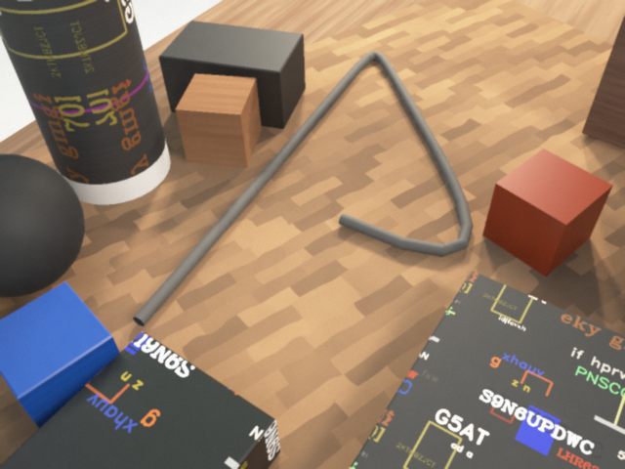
<question>Which one is deeper in the image, the box at [239, 60] or pixel [21, 71]? Format: JSON</question>
<answer>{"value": "box at [239, 60]"}</answer>
<question>what is distance of pixel [139, 148] to the camera
Report lengths in cm. Format: JSON</question>
<answer>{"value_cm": 32.5}</answer>
<question>How much distance lies between the block at [220, 119] and the box at [239, 60], point to point in cm? Format: JSON</question>
<answer>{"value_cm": 5.0}</answer>
<question>Pixel [167, 296] or the block at [220, 119], farther from camera? Format: JSON</question>
<answer>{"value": "block at [220, 119]"}</answer>
<question>Which one is more distant from the lens: pixel [429, 143] or pixel [103, 95]? Format: JSON</question>
<answer>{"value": "pixel [429, 143]"}</answer>
